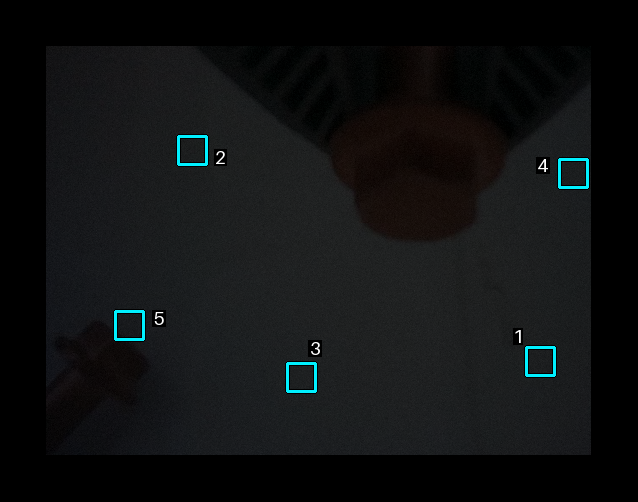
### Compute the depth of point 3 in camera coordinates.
0.241m from the camera.

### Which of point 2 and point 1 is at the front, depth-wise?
Point 2 sits closer.

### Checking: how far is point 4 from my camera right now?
0.178m.

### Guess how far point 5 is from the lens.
Point 5 sits about 0.221m away.

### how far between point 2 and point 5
roughly 0.112m

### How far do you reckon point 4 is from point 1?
Around 0.119m, point to point.

